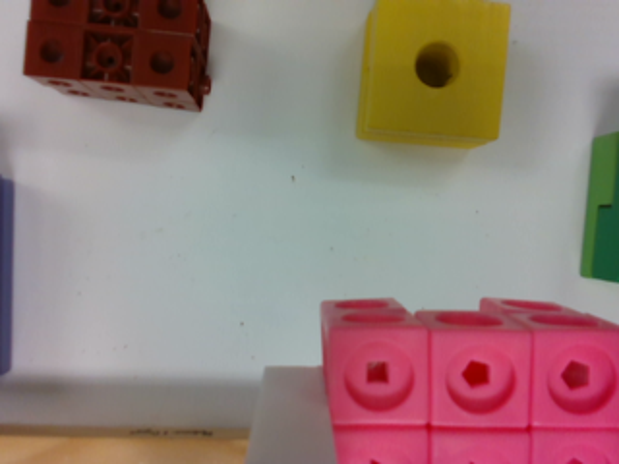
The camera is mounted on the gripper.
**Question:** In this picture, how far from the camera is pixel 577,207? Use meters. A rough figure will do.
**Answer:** 0.26 meters

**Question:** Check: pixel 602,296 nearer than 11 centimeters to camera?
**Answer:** no

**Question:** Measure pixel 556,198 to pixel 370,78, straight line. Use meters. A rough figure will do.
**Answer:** 0.10 meters

